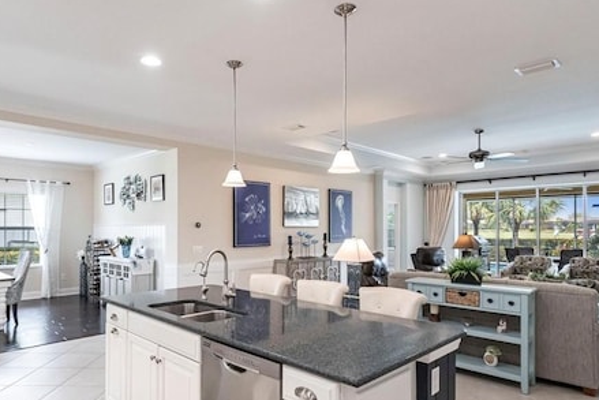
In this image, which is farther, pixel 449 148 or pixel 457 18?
pixel 449 148

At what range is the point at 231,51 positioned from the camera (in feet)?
10.00

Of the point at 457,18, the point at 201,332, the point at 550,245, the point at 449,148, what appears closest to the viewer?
the point at 201,332

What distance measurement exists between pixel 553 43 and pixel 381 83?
4.23 ft

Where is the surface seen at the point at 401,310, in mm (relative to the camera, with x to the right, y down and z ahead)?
(634, 694, 2577)

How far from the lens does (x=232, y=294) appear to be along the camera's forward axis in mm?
3139

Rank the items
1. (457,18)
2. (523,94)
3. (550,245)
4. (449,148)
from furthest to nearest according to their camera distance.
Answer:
(550,245), (449,148), (523,94), (457,18)

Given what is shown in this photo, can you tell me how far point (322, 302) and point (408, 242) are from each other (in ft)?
24.2

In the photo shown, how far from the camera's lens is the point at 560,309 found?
3645 mm

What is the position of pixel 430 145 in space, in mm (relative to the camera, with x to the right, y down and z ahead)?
(2157, -890, 7033)

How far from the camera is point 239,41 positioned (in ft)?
9.51

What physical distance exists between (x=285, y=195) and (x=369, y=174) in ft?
8.31

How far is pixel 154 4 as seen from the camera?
2384 mm

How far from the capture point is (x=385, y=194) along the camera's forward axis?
29.7 feet

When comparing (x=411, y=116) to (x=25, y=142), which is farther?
(x=25, y=142)

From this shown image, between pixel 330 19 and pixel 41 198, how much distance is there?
24.0 ft

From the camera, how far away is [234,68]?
3.36 meters

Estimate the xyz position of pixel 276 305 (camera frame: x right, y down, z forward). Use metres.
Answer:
(-0.17, 0.74, 2.84)

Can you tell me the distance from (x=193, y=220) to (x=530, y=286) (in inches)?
159

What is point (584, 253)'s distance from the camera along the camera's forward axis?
342 inches

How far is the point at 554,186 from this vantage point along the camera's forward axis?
29.6 feet

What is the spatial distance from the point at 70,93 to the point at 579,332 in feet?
16.4
